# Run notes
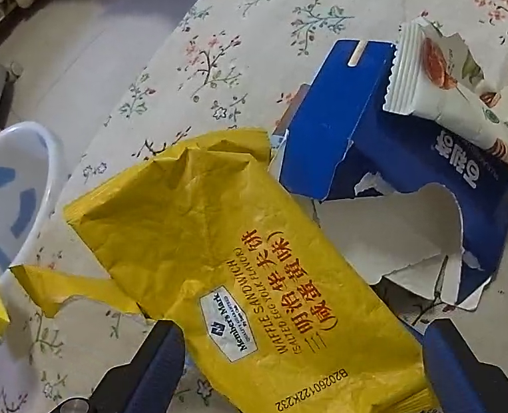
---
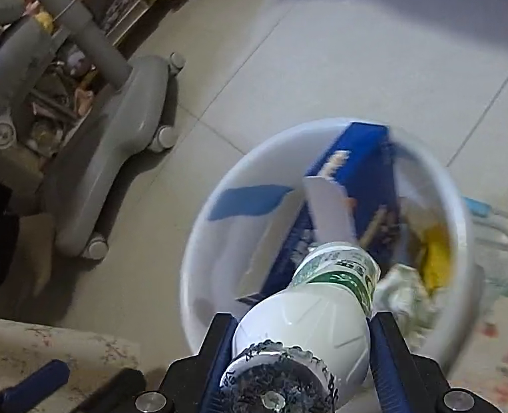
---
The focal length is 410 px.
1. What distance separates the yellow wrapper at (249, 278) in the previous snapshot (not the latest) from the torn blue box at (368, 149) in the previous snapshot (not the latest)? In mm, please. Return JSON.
{"value_mm": 55}
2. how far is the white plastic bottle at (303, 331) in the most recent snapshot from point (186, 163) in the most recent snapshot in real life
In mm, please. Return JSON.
{"value_mm": 826}
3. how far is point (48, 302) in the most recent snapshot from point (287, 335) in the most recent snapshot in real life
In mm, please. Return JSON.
{"value_mm": 1196}
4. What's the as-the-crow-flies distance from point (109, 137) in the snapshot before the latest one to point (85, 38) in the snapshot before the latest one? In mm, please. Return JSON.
{"value_mm": 948}
